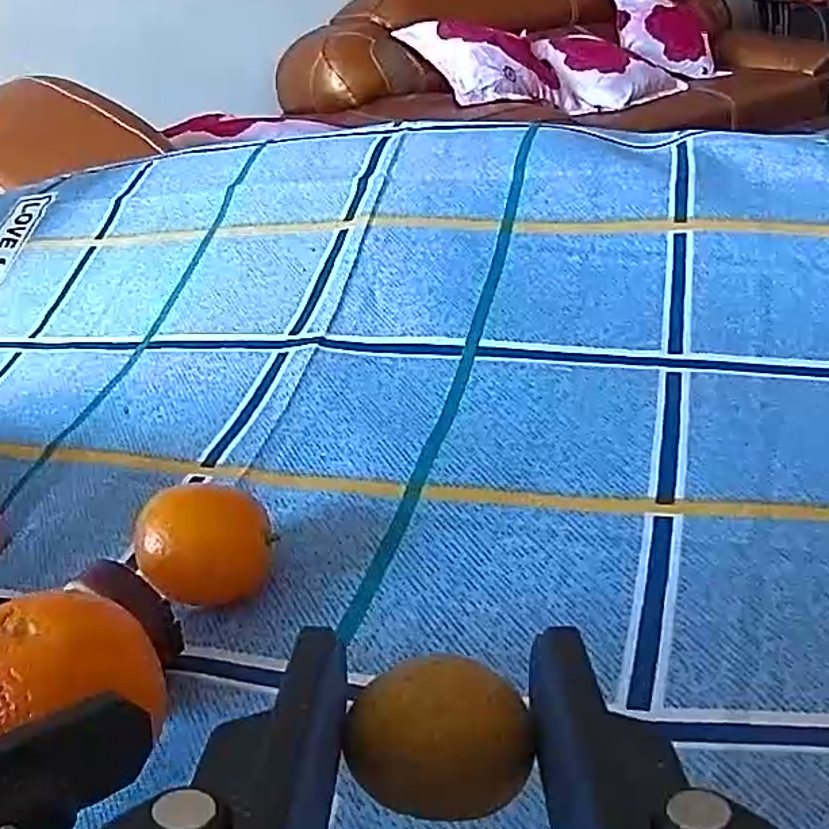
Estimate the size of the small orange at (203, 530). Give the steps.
Real size ≈ 3.4 cm
Opposite edges: (203, 484), (203, 606)
Apparent size = 606 - 484 = 122 px
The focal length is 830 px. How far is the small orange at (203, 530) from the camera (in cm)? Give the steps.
Depth = focal length × real size / apparent size = 830 × 3.4 / 122 = 23.1 cm
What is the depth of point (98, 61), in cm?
213.7
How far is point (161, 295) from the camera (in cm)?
39.0
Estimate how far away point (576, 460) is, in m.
0.263
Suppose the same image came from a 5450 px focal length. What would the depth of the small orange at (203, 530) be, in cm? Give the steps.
Depth = focal length × real size / apparent size = 5450 × 3.4 / 122 = 151.9 cm
